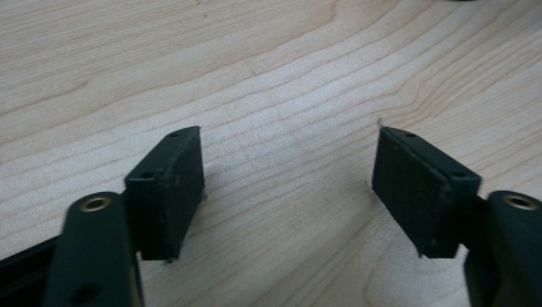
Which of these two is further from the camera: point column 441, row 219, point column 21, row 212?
Point column 21, row 212.
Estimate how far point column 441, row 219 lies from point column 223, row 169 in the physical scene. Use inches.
3.0 in.
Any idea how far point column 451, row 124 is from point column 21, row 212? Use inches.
7.0 in.
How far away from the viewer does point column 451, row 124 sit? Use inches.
4.9 in.
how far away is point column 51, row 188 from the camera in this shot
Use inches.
4.1 in.
